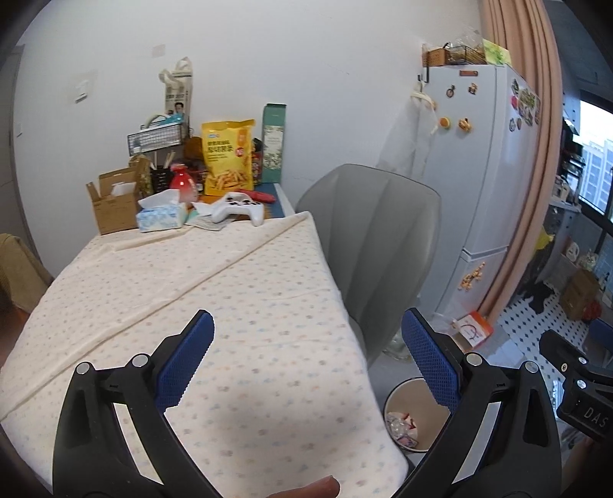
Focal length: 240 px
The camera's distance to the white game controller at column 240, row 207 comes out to 63.0 cm.
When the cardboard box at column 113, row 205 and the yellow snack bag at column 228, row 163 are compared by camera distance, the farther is the yellow snack bag.
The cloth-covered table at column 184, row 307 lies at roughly 35.4 cm from the camera.
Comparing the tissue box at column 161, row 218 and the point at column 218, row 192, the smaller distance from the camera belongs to the tissue box at column 161, row 218.
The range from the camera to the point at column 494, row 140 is 63.1 cm.
